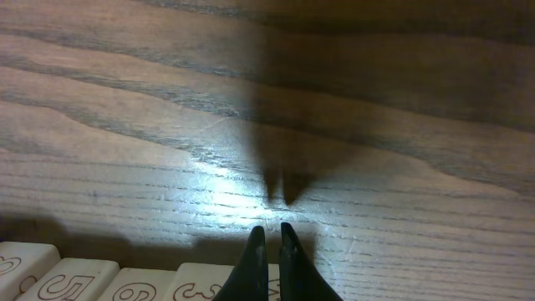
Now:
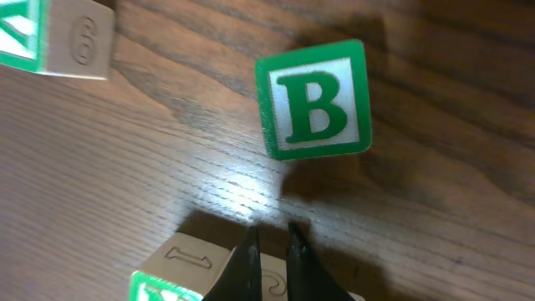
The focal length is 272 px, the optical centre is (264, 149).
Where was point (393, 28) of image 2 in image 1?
out of view
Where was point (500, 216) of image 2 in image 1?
[97, 147]
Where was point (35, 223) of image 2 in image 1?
out of view
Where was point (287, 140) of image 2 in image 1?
out of view
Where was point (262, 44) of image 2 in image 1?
out of view
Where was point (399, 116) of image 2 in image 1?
out of view
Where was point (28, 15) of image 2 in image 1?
out of view
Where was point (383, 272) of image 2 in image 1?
[54, 220]
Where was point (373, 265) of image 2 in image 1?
[43, 216]
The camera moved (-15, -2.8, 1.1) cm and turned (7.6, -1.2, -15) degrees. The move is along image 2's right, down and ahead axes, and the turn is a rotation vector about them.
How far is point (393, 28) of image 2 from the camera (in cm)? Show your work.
Same point in image 1: out of view, so can't triangulate
Depth by eye ≈ 9.5 cm
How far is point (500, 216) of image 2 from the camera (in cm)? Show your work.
Same point in image 1: (97, 147)
Lens distortion: small
Corrected for the turn = (97, 147) rotated by (-7.6, 1.2, 15) degrees = (107, 141)
Parallax in x = 107 - 500 = -393 px
Pixels from centre = 107 - 264 = -157 px
Depth = (focal length · move right - pixels from centre · move ahead) / parallax = (272 · (-15) - (-157) · 1.1) / (-393) = (-4080 - (-172.7)) / (-393) = -3907.3 / (-393) = 9.9 cm
